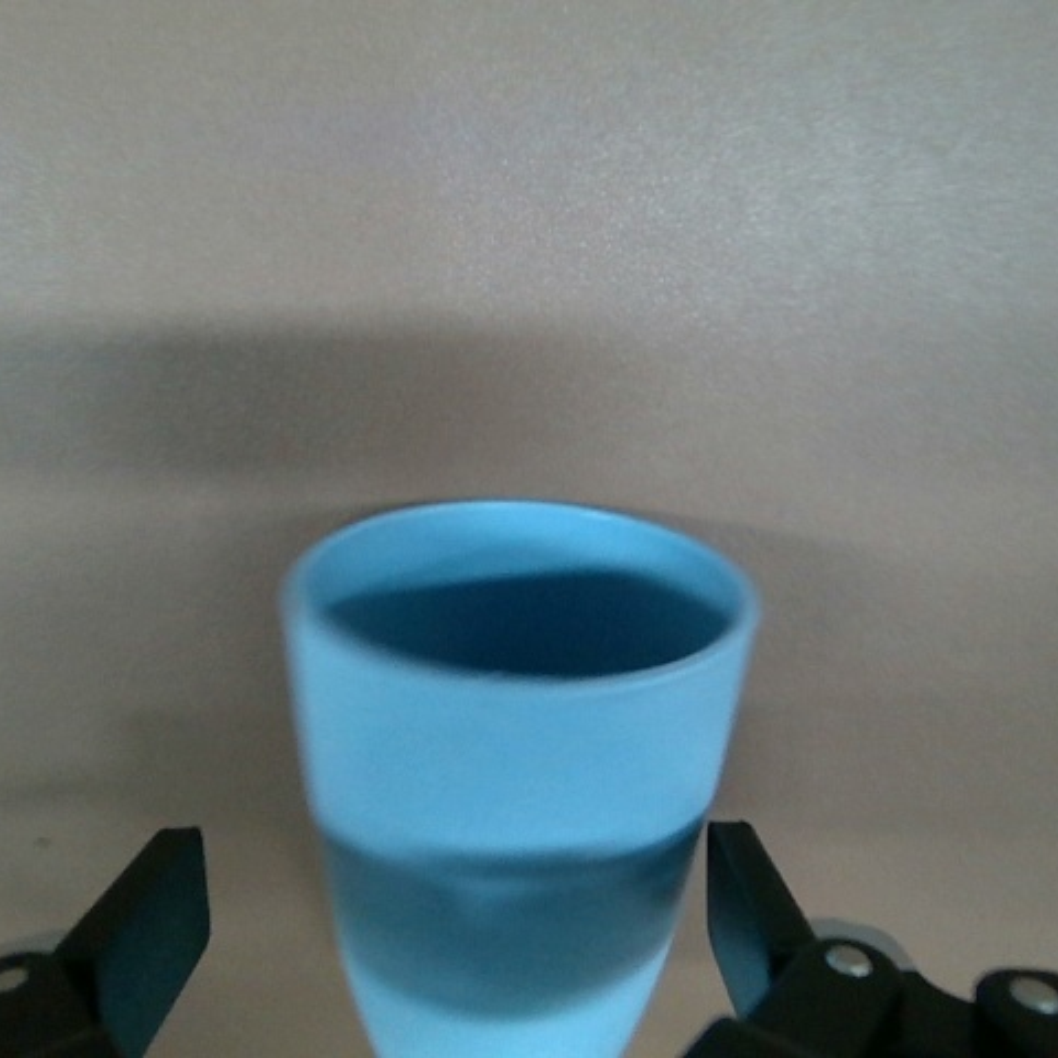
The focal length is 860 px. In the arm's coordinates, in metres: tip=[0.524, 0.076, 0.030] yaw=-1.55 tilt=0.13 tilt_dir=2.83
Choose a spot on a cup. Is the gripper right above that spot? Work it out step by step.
Cup: at (514, 752)
Going straight down, the gripper lands at: (458, 842)
Error right in the picture ≈ 0.013 m
Error up in the picture ≈ 0.036 m
Picture right, in the arm's axes = (cos(yaw), sin(yaw)) = (cos(-1.55), sin(-1.55)) = (0.021, -1.000)
Picture up, in the arm's axes = (-sin(yaw), cos(yaw)) = (1.000, 0.021)
Move = error right × picture right + error up × picture up = 0.013 × (0.021, -1.000) + 0.036 × (1.000, 0.021) = (0.036, -0.012) m
Target = tip + move = (0.524, 0.076) + (0.036, -0.012) = (0.560, 0.064) m
Distance to move = √(0.036² + (-0.012)²) = 0.038 m
Lined up (within 0.02 m)? 0.038 ≥ 0.02, so no
